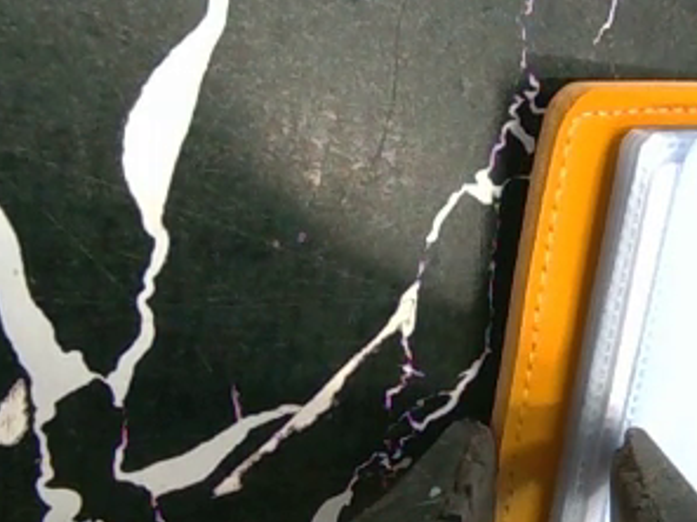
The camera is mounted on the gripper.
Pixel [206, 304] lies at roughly 0.124 meters from the camera.
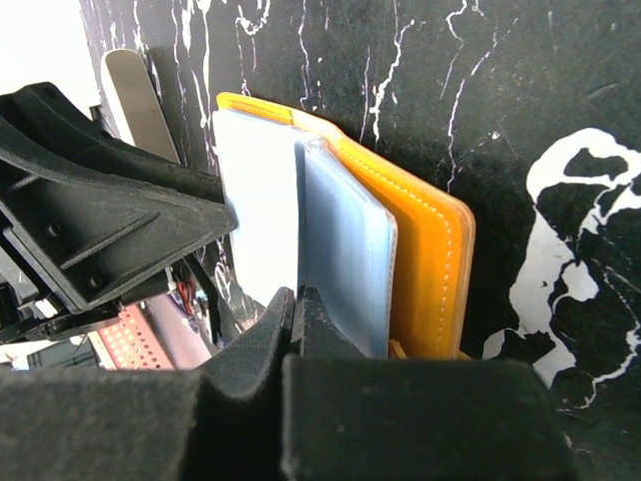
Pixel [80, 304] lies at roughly 0.202 meters from the camera.
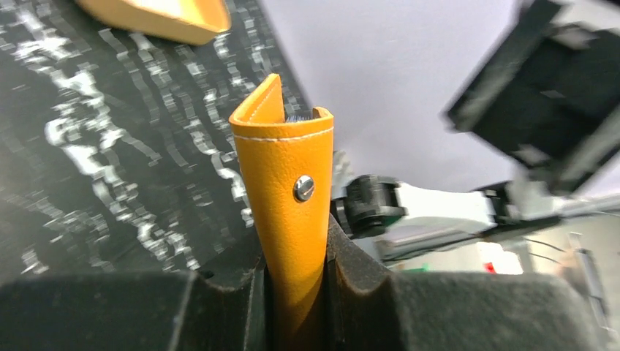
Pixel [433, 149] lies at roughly 0.711 meters from the camera.
